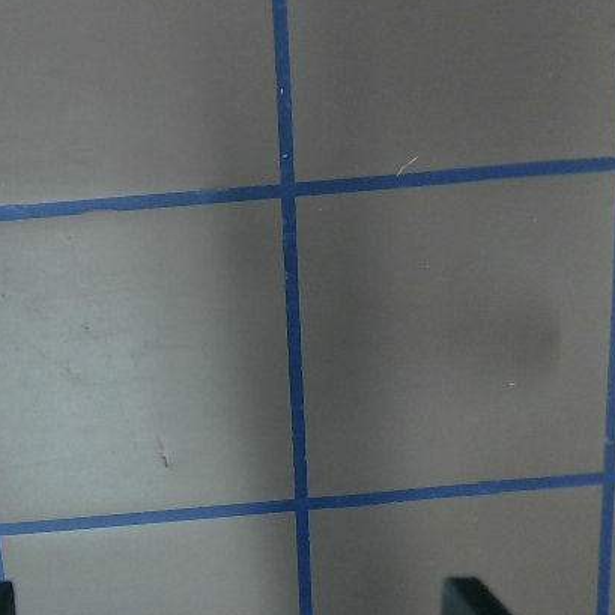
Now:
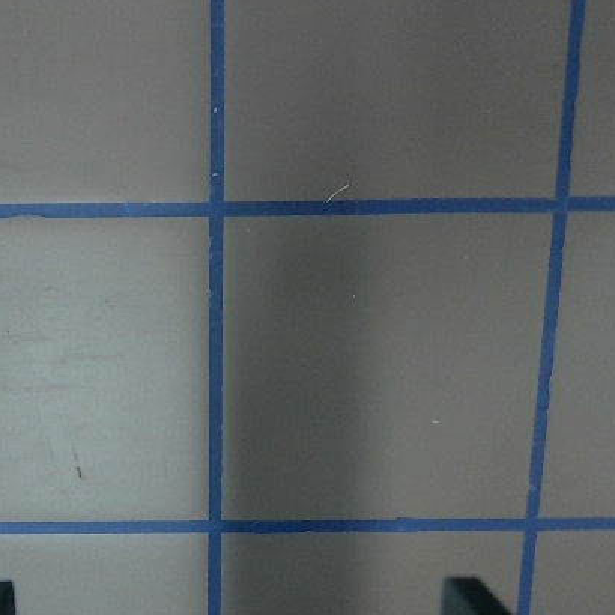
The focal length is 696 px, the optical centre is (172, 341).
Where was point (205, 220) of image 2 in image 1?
[277, 202]
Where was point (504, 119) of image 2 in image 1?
[566, 82]
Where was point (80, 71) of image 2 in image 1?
[145, 62]
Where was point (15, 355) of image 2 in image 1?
[95, 350]
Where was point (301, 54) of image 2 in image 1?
[364, 30]
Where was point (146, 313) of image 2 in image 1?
[223, 299]
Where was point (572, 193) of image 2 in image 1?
out of view
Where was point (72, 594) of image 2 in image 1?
[164, 582]
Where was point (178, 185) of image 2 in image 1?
[248, 169]
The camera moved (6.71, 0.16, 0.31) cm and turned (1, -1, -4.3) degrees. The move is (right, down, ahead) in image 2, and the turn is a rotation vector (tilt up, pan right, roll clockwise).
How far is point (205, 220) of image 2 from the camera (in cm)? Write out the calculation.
Same point in image 1: (277, 202)
Lens distortion: small
With the camera's turn undone = (277, 202) rotated by (-1, 1, 4.3) degrees = (299, 223)
Shift in x = 299 - 205 = 94 px
Pixels from centre = 299 - 172 = 127 px
Depth = (focal length * move right - pixels from centre * move ahead) / shift = (696 * 6.71 - 127 * 0.31) / 94 = (4670.16 - 39.37) / 94 = 4630.79 / 94 = 49.3 cm
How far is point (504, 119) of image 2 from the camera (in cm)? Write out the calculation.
Same point in image 1: (566, 82)
Lens distortion: small
With the camera's turn undone = (566, 82) rotated by (-1, 1, 4.3) degrees = (598, 124)
Shift in x = 598 - 504 = 94 px
Pixels from centre = 598 - 172 = 426 px
Depth = (focal length * move right - pixels from centre * move ahead) / shift = (696 * 6.71 - 426 * 0.31) / 94 = (4670.16 - 132.06) / 94 = 4538.1 / 94 = 48.3 cm
